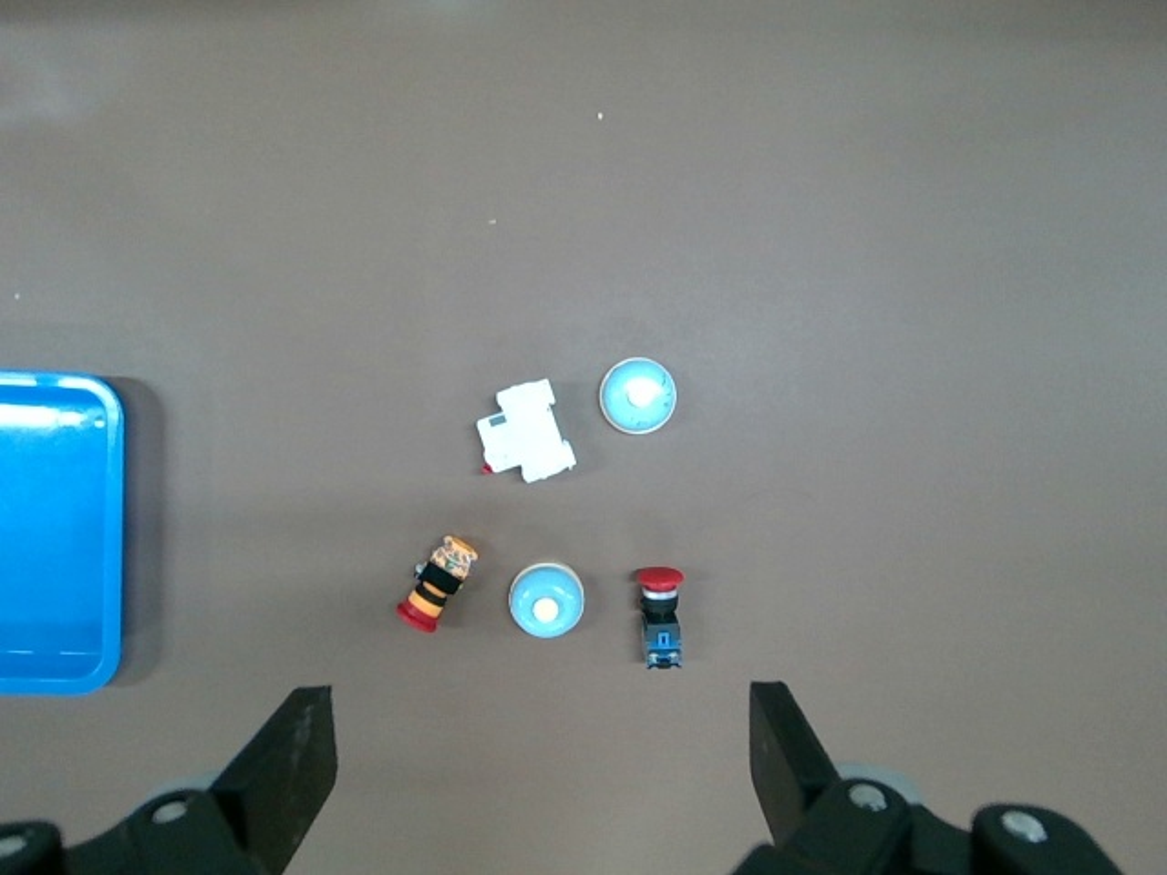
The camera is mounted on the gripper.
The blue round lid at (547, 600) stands 39 mm high.
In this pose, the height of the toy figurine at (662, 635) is 35 mm.
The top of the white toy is 33 mm above the table.
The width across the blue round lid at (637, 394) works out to 61 mm.
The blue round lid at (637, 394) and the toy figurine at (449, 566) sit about 207 mm from each other.
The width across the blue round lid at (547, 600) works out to 60 mm.
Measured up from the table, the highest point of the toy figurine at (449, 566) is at 32 mm.
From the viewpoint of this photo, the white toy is 570 mm away.
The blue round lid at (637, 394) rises 39 mm from the table.
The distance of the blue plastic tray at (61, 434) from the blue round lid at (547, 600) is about 434 mm.
